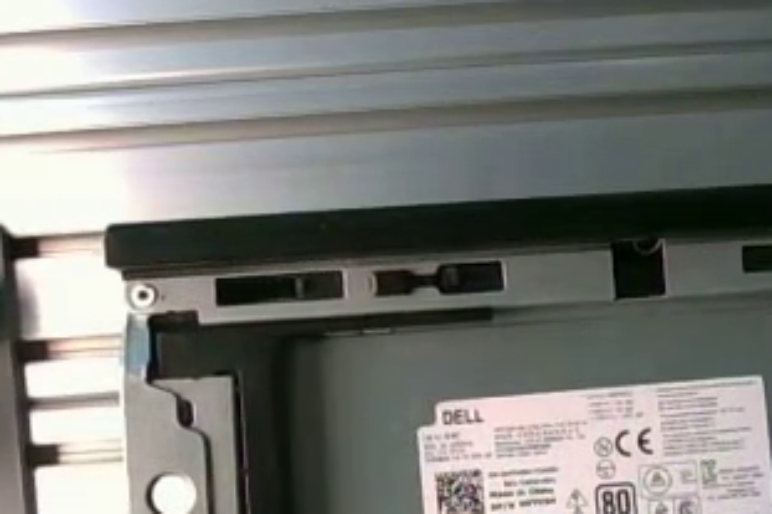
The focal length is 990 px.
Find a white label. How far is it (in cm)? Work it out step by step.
Location: (614, 482)
Edge pixels: (422, 501), (771, 472)
Size in pixels = √((771 - 422)² + (501 - 472)²) = 350 px
Actual size ≈ 7.7 cm
Depth = focal length × actual size / size in pixels = 990 × 7.7 / 350 = 21.8 cm
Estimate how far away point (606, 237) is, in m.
0.207
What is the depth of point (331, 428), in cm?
21.4
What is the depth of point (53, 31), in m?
0.374
